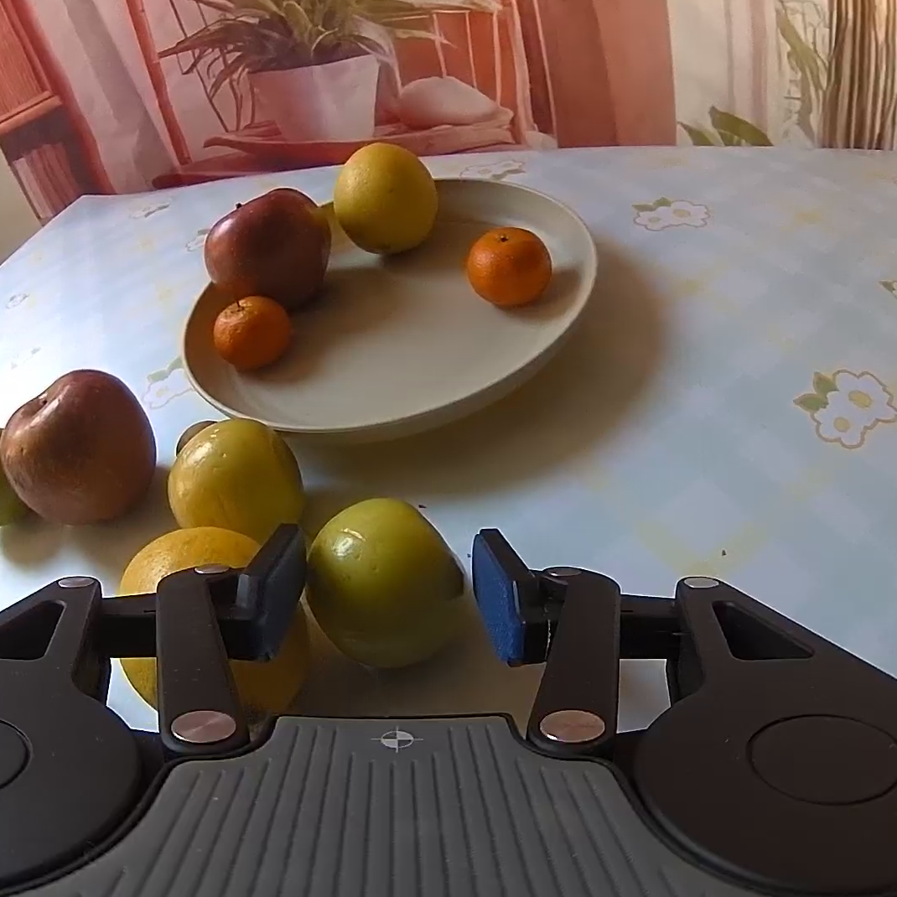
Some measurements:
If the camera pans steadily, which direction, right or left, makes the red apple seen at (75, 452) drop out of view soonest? Right.
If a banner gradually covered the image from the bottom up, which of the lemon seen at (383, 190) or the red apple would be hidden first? The red apple.
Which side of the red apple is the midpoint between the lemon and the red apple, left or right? Right.
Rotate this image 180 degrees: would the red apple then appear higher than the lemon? Yes.
